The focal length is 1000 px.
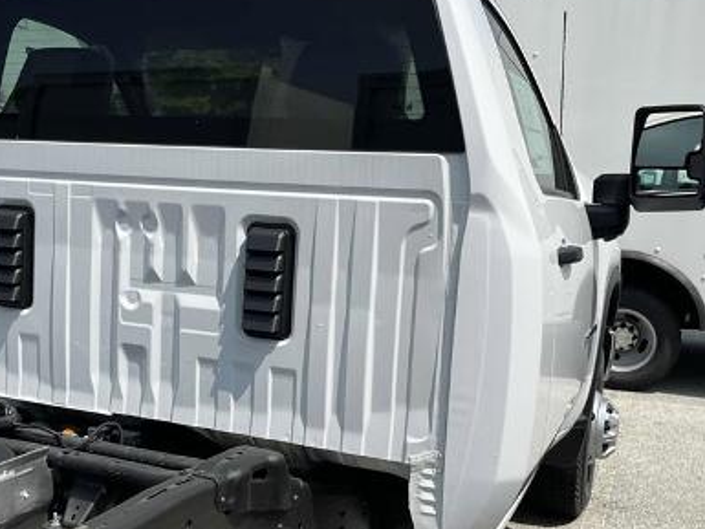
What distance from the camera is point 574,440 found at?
4.38 m

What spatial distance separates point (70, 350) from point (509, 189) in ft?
4.65

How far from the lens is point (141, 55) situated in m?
3.10

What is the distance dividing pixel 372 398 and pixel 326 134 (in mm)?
731

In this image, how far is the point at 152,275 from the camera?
2.91m

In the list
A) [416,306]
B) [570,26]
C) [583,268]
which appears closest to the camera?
[416,306]

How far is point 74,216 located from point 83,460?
776 millimetres

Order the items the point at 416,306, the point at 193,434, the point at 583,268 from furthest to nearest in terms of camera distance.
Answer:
the point at 583,268 → the point at 193,434 → the point at 416,306

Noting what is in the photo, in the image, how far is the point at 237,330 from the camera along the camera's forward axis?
9.20ft

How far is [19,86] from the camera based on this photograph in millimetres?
3181

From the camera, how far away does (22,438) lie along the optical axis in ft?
9.64

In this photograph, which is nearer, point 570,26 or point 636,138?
point 636,138

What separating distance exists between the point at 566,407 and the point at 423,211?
123 centimetres

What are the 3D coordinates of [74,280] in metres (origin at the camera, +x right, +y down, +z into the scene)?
(-0.85, 0.05, 3.01)

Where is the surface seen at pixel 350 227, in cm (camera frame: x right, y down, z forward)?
(-1, -10, 268)

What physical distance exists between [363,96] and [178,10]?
70cm

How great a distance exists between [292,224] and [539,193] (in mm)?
749

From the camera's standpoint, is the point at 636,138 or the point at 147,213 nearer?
the point at 147,213

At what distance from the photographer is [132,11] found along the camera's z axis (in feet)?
10.2

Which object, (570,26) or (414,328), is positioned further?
(570,26)

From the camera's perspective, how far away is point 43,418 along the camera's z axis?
3.21m

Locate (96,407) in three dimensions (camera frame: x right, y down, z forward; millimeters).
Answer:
(-786, 439, 3017)

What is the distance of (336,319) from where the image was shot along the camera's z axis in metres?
2.70
